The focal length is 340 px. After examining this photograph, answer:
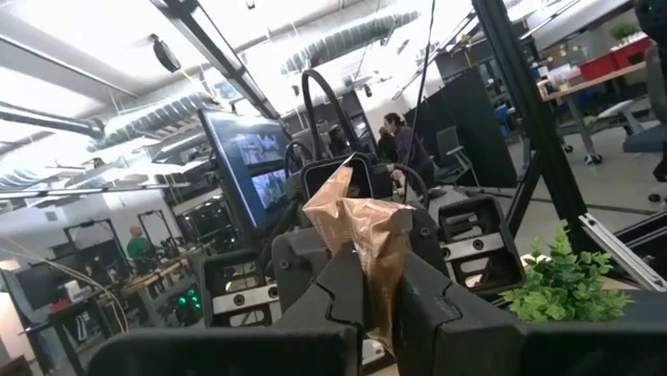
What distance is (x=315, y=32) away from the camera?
4355 mm

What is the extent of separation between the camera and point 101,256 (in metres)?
4.305

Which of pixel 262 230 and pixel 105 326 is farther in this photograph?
pixel 105 326

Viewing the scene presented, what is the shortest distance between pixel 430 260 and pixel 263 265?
0.318 feet

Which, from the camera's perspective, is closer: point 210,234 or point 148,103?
point 148,103

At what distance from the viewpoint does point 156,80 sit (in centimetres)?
430.8

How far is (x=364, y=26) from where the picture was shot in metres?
4.565

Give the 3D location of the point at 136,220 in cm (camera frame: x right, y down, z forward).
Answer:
(-295.5, 48.1, 509.0)

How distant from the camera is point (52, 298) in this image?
357.4 centimetres

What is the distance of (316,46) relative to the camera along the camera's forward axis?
459.1 centimetres

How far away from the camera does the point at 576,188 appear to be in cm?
57.0

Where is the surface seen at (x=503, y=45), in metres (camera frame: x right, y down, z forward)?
(0.295, -0.246, 0.583)

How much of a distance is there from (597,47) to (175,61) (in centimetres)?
458.4

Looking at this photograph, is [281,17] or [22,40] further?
[281,17]

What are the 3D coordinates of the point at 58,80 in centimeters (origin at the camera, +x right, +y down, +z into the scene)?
(-288.2, -112.5, 355.0)

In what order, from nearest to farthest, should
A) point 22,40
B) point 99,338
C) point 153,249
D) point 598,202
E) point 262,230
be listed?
point 262,230 < point 598,202 < point 22,40 < point 99,338 < point 153,249

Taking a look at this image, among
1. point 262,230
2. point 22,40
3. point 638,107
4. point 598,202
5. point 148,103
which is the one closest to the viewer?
point 262,230

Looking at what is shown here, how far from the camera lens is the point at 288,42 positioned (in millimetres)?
4374

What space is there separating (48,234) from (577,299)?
5.787m

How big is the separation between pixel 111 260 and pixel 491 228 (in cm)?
516.6

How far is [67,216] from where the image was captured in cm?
475.3

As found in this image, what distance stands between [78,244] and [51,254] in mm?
289

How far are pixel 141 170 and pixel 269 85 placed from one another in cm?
244.7
